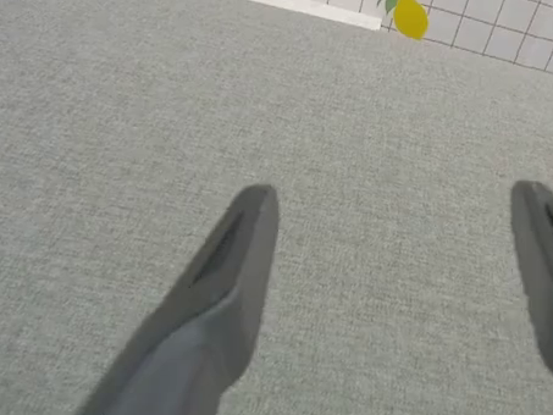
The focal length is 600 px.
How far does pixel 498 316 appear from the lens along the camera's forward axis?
0.20m

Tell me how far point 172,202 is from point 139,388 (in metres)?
0.15

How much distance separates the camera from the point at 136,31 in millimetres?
308

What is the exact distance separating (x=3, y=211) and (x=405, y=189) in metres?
0.14

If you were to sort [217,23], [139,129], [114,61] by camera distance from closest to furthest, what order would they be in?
[139,129] < [114,61] < [217,23]

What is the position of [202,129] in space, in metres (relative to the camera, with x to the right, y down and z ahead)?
(-0.030, -0.032, 0.250)

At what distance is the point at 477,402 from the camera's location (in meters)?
0.17

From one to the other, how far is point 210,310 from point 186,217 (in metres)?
0.13

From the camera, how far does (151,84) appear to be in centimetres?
27.1

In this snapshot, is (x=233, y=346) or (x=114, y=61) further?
(x=114, y=61)

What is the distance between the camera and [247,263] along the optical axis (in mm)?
93

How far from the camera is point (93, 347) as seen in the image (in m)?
0.18

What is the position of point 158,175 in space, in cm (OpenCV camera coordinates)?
(-4.3, -1.3, 22.8)

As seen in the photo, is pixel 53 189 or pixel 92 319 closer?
pixel 92 319

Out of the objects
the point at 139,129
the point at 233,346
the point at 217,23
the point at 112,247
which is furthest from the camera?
the point at 217,23

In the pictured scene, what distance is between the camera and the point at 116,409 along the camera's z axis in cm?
7.2

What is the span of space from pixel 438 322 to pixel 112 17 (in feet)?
0.75

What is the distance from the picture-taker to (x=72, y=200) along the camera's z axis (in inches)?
8.45

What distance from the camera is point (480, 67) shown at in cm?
34.8

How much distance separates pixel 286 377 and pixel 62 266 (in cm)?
7.6

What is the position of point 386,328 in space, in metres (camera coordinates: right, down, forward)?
(0.035, 0.038, 0.190)

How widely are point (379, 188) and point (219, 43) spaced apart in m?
0.13

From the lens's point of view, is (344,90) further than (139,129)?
Yes
